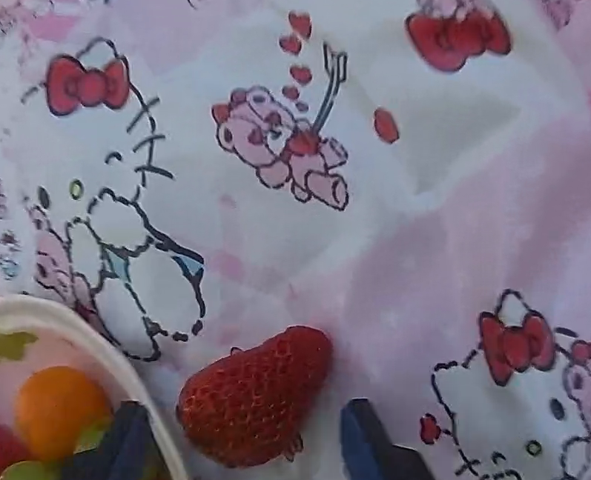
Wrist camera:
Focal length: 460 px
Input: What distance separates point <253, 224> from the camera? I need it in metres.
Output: About 0.138 m.
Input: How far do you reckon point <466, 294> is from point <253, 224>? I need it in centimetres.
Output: About 6.5 cm.
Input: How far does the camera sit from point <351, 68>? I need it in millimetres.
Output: About 128 mm.
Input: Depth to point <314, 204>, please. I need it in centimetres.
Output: About 13.2 cm.
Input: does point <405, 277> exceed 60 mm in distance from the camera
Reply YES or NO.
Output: YES.
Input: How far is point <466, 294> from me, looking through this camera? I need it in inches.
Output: About 4.5 in.
